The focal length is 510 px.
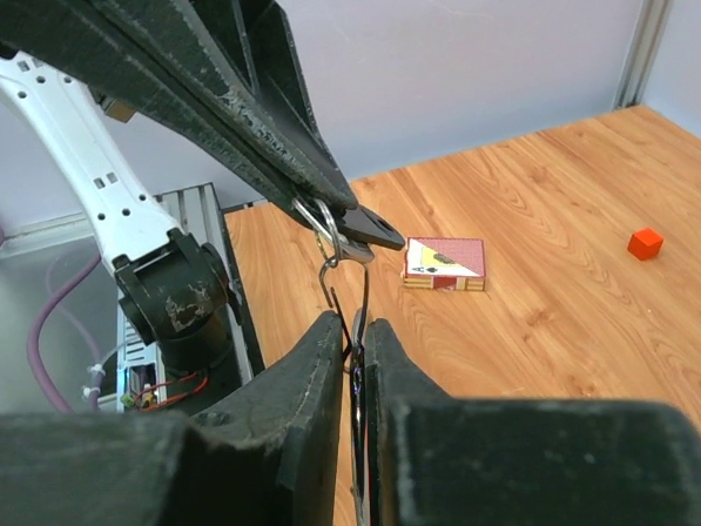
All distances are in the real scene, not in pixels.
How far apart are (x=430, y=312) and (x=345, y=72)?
36.3 cm

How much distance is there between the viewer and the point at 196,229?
2.203 ft

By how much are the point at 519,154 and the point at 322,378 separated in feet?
2.37

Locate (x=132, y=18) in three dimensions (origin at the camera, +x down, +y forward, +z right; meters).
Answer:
(-0.055, 0.115, -0.049)

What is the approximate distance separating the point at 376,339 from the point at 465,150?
2.282ft

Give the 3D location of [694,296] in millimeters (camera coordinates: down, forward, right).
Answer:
(36, 523, 373)

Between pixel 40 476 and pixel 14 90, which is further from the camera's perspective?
pixel 14 90

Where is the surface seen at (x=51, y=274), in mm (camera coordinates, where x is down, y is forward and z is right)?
(14, 642, -371)

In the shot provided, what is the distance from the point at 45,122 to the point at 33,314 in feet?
0.95

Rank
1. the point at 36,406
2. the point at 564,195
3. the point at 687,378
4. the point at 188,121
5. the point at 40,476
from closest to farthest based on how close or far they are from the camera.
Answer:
the point at 40,476 < the point at 188,121 < the point at 687,378 < the point at 36,406 < the point at 564,195

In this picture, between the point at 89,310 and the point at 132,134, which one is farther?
the point at 132,134

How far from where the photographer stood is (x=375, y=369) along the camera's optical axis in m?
0.10

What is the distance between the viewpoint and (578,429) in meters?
0.03

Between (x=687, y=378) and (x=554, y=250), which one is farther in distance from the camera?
(x=554, y=250)

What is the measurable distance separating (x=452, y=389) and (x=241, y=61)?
396 mm

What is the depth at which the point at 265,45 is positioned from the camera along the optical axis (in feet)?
0.53

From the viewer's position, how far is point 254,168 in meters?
0.13

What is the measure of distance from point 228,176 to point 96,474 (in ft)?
2.46

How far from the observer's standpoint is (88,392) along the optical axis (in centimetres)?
49.7

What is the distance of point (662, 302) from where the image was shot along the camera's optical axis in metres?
0.52

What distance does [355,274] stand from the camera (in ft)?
1.95

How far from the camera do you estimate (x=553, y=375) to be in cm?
47.2

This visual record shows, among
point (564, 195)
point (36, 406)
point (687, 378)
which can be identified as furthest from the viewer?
point (564, 195)
